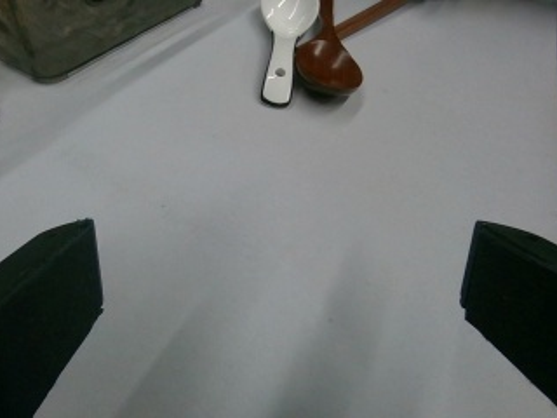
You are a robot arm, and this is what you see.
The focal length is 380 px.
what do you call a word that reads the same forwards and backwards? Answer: it's called a palindrome.
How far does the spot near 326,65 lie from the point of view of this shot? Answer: 0.22 metres
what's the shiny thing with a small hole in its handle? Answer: it looks like a spoon.
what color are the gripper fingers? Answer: they're a very dark color, close to black.
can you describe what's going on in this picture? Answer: a gripper's two dark fingers are open over a mostly empty pale surface. a few spoon-like utensils sit near the top edge, and there's part of a murky see-through container in the top left corner.
